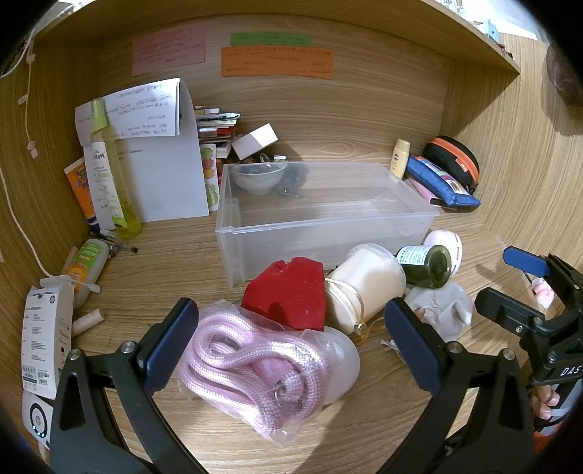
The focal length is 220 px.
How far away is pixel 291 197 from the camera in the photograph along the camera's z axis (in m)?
0.372

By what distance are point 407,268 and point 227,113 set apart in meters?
0.320

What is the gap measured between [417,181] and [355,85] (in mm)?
247

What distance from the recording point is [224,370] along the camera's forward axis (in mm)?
129

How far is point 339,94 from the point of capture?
372 millimetres

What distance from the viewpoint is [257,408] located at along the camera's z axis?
4.06 inches

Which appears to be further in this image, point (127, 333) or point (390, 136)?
point (390, 136)

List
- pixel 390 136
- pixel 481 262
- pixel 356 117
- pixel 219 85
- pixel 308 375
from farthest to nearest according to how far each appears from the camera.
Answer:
pixel 390 136, pixel 356 117, pixel 219 85, pixel 481 262, pixel 308 375

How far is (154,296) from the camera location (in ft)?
0.689

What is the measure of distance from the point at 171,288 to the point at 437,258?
0.277 meters

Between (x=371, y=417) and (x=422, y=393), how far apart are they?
5.3 centimetres

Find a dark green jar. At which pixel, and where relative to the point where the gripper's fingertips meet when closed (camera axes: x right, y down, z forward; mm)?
[424,261], offset (120, -12, 45)

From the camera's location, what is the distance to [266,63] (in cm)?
31.3

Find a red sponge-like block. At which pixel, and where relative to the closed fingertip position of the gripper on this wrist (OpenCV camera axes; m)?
(288, 287), offset (-0.002, 0.005, 0.039)

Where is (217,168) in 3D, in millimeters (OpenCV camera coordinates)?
(-112, -102, 316)

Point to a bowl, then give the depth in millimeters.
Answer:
(259, 178), 333 millimeters

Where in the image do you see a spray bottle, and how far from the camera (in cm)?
(109,185), 22.7 cm

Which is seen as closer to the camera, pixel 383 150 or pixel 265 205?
pixel 265 205

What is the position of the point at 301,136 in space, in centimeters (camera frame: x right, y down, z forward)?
(2.1, -19.9, 41.6)

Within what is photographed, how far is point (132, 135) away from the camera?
0.700 ft

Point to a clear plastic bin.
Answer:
(328, 225)

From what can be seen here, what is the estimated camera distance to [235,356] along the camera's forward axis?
0.427 feet

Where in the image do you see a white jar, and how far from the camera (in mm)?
(364,280), 174 mm
